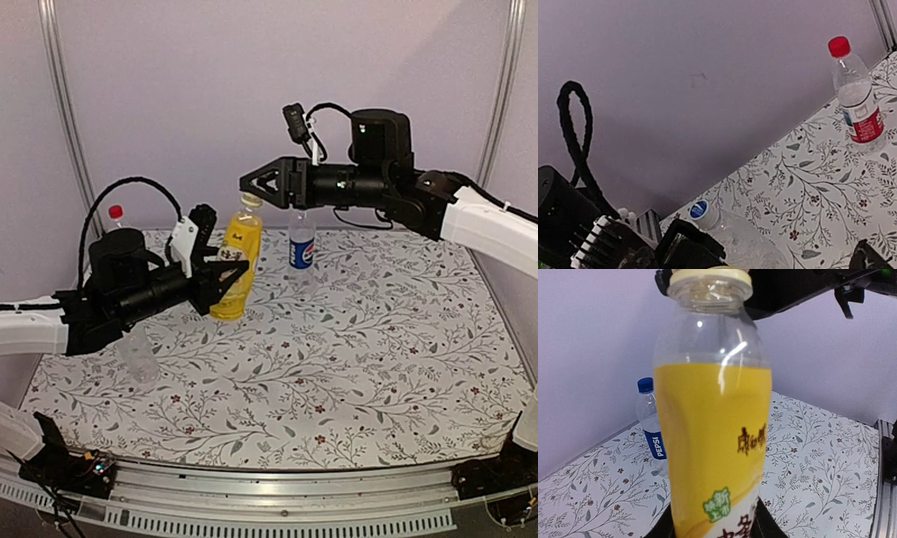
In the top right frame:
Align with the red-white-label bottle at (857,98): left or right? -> right
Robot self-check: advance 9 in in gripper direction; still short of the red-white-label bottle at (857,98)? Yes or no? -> yes
